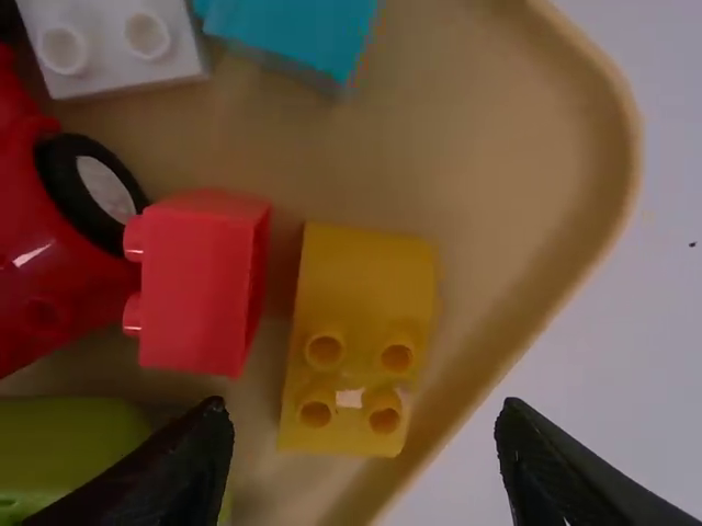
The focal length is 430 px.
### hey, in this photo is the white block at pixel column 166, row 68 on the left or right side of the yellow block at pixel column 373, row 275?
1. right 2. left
2

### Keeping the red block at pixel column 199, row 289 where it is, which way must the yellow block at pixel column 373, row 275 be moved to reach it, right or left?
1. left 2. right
1

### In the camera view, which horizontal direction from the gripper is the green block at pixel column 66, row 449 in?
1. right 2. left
2

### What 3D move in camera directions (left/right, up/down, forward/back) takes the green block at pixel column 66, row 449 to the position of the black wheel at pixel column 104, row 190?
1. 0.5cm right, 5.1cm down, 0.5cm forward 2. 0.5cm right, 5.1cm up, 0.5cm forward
2

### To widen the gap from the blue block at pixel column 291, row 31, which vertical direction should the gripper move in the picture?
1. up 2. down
2

